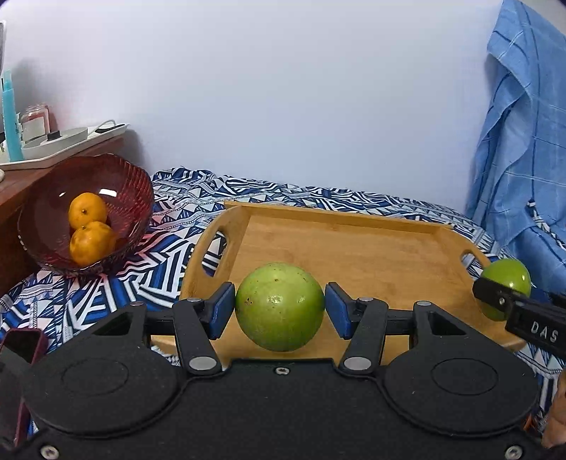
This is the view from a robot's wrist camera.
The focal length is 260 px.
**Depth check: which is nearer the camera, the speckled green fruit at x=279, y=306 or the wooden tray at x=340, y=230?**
speckled green fruit

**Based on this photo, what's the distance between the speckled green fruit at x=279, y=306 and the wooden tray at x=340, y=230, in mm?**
266

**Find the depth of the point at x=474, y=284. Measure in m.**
0.179

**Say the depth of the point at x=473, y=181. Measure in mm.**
612

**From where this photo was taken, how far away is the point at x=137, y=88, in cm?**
53.7

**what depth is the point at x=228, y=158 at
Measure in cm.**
62.7

